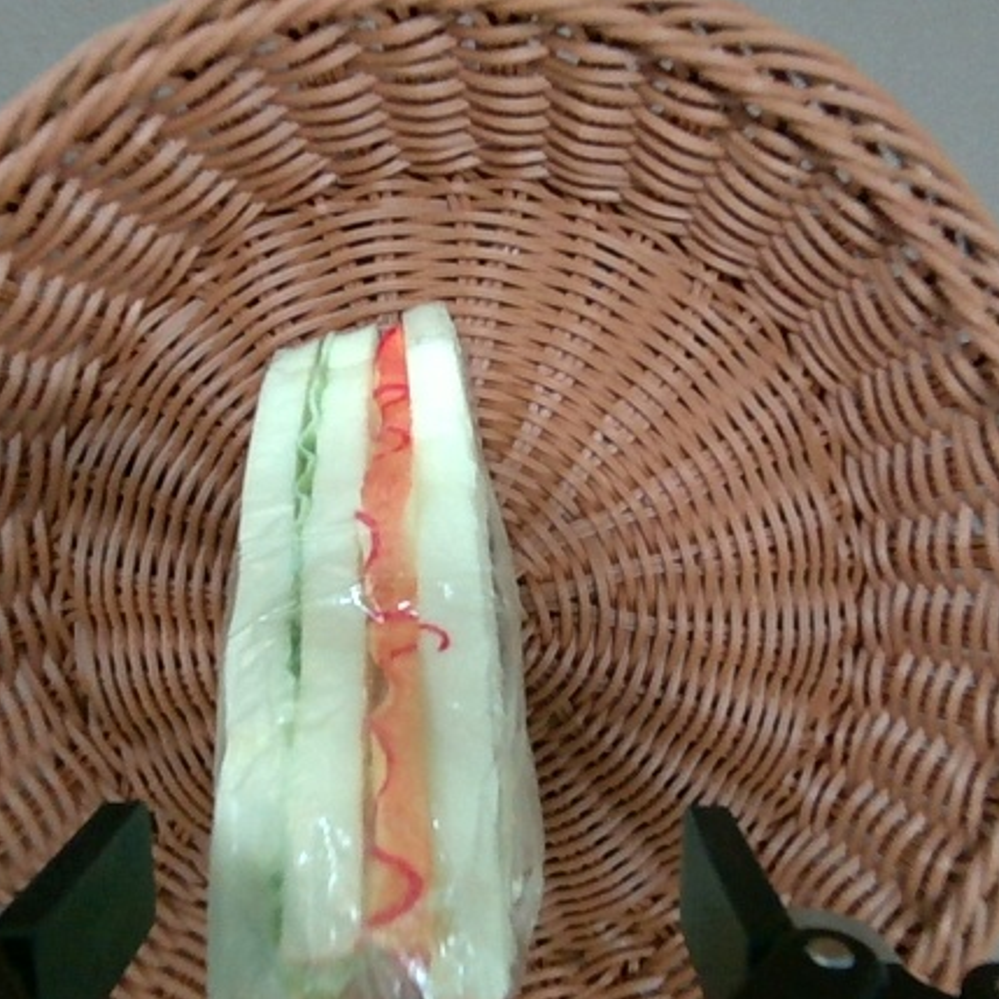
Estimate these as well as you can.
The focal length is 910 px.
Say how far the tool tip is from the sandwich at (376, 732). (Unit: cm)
2.4cm, roughly.
